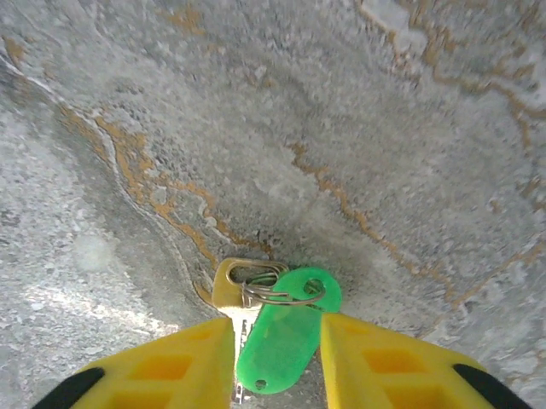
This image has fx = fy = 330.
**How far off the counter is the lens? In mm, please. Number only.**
98

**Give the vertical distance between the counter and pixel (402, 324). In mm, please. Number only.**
0

